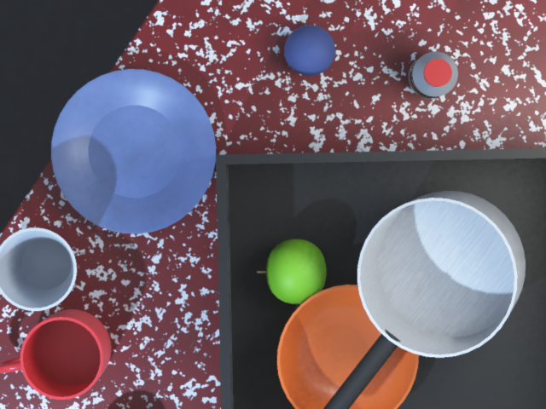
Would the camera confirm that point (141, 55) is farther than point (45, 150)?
No

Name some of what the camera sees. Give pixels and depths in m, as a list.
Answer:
- mug [63,354]: 2.236 m
- bottle [432,75]: 2.121 m

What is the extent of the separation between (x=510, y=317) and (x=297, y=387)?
0.838 ft

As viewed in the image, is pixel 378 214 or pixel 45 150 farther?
pixel 45 150

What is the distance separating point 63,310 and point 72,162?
0.168m

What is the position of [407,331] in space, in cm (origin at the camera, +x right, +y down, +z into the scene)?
(14.6, 13.8, 215.2)

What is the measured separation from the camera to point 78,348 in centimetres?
223.5

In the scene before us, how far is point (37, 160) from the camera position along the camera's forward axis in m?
3.077

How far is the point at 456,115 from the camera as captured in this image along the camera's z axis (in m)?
2.233

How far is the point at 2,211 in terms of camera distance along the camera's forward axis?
307.9cm

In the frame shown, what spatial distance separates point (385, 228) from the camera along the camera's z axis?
7.071 feet

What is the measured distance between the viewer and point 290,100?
223.2cm

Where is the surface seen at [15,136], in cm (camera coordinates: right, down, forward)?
(-40.0, -10.6, 307.6)

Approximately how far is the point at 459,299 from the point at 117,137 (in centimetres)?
42.5

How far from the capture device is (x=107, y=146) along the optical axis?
7.316ft

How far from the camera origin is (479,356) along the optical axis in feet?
7.337

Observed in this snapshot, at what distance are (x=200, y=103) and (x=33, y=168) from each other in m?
0.895
